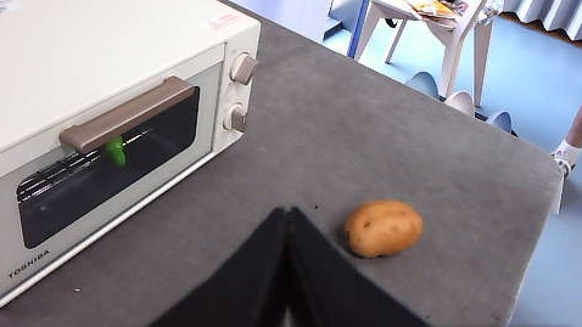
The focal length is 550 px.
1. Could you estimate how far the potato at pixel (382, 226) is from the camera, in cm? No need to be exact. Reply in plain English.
The potato at pixel (382, 226) appears at a camera distance of 62 cm.
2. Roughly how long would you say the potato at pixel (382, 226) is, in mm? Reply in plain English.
Tip to tip, the potato at pixel (382, 226) measures about 88 mm.
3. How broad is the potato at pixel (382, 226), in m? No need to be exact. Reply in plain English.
For the potato at pixel (382, 226), the width is 0.06 m.
